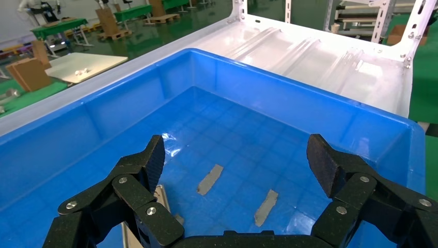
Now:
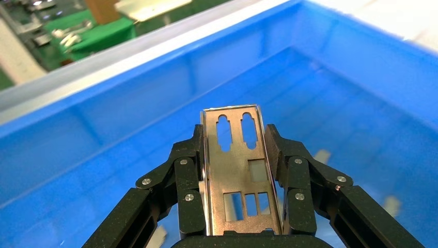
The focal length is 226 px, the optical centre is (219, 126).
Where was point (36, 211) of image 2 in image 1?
out of view
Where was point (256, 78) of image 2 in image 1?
[163, 115]
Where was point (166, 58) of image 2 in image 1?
[66, 110]
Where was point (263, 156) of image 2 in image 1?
hidden
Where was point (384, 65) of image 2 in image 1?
[257, 89]
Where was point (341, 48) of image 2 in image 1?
[228, 81]
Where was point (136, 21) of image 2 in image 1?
[71, 83]
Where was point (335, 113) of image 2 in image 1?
[229, 132]
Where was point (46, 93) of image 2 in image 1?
out of view
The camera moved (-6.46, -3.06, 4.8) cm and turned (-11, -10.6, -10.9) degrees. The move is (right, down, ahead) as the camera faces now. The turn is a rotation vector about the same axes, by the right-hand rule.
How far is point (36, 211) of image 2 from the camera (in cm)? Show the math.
In image 1: out of view, so can't triangulate
Estimated depth ≈ 20.9 cm
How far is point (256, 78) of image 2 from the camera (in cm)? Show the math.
In image 1: (163, 115)
Lens distortion: small
Without the rotation = (163, 115) rotated by (11, 10.6, 10.9) degrees = (212, 65)
Disparity in x = 212 - 256 = -44 px
Pixels from centre = 212 - 219 = -7 px
Depth = (focal length × move right - pixels from centre × move ahead) / disparity = (226 × (-6.46) - (-7) × 4.8) / (-44) = (-1459.96 - (-33.6)) / (-44) = -1426.36 / (-44) = 32.4 cm
